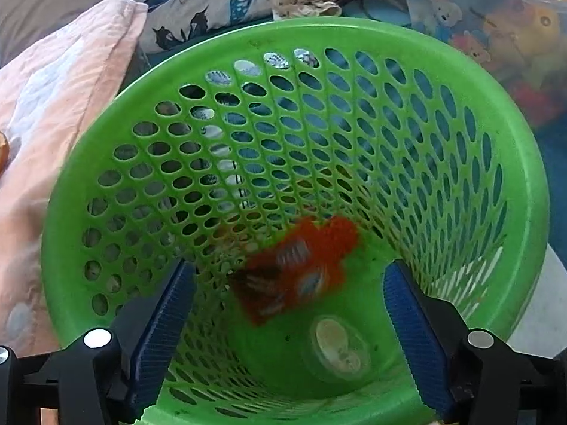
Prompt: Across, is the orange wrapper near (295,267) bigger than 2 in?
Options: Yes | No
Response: Yes

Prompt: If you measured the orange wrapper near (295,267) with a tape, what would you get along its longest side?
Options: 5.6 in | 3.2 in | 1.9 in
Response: 5.6 in

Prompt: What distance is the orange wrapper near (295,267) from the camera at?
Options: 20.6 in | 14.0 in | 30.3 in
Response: 14.0 in

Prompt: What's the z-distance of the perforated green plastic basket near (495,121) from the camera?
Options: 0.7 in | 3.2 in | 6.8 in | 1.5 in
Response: 6.8 in

